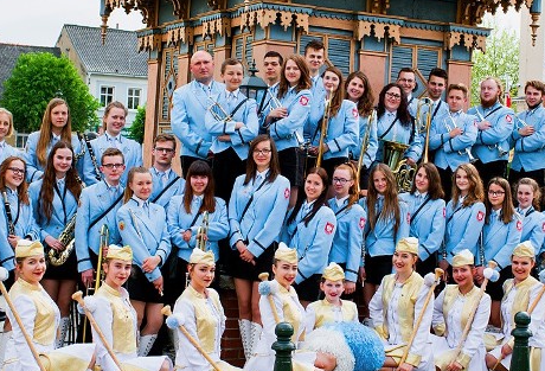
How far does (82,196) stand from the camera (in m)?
8.80

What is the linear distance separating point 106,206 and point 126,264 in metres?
1.13

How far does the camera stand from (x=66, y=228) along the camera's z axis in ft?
30.7

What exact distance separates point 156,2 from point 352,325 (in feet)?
30.5

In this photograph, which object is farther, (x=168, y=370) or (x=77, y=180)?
(x=77, y=180)

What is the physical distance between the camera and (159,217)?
8789mm

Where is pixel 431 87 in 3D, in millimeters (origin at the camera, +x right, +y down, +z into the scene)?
(1779, -1098, 11439)

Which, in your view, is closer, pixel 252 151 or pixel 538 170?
pixel 252 151

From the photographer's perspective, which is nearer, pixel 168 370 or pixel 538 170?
pixel 168 370

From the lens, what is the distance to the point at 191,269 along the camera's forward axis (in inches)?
317

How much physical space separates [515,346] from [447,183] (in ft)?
10.7

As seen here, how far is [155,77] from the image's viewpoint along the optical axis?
53.4 ft

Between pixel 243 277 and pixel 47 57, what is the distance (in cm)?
6228

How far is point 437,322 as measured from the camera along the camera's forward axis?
30.7 ft

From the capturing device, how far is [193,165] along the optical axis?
8.89 m

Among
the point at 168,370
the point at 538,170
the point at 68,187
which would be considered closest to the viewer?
the point at 168,370

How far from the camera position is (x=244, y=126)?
9.65m

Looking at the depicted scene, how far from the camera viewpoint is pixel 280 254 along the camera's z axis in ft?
27.4

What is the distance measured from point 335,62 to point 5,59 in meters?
67.4

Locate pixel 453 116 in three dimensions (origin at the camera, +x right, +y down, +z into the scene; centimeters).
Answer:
(200, -76, 1134)

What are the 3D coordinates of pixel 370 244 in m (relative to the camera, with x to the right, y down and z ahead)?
(0.93, 0.56, 9.75)

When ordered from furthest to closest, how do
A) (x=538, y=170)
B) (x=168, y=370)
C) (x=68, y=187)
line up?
(x=538, y=170) > (x=68, y=187) > (x=168, y=370)

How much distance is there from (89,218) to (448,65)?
25.7 feet
